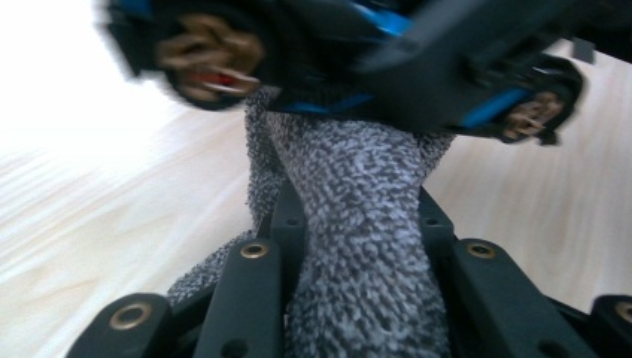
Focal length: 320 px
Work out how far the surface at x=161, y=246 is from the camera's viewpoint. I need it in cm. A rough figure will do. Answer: About 15 centimeters.
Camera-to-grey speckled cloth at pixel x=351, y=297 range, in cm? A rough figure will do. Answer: Close to 5 centimeters.
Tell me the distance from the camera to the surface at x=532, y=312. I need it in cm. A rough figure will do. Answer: It's about 5 centimeters away.
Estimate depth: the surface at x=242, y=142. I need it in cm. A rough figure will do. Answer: Looks like 19 centimeters.
